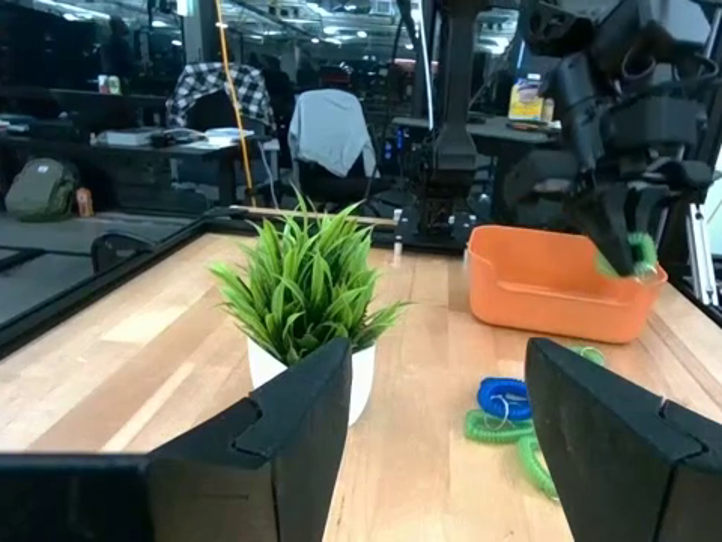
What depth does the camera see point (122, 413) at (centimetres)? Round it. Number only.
38
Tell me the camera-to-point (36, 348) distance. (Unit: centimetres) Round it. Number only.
46
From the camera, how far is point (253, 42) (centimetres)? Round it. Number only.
304
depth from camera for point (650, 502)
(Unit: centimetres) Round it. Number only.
6
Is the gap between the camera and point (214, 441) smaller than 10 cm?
yes
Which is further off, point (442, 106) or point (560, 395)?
point (442, 106)
